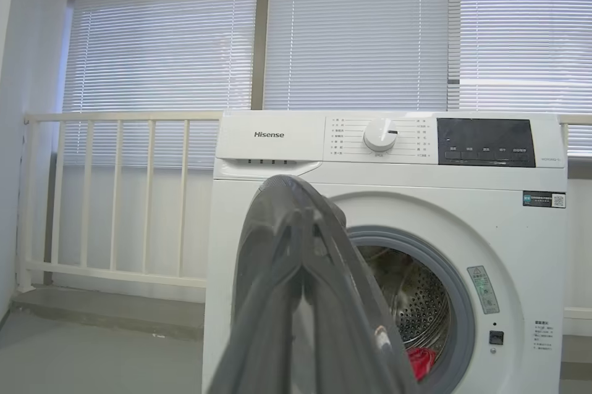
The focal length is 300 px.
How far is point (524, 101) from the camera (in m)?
1.188
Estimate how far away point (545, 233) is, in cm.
44.3
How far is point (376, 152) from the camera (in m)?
0.506
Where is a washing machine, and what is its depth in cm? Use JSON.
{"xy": [444, 181], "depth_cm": 47.7}
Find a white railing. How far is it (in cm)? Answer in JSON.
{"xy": [159, 278], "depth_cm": 121.9}
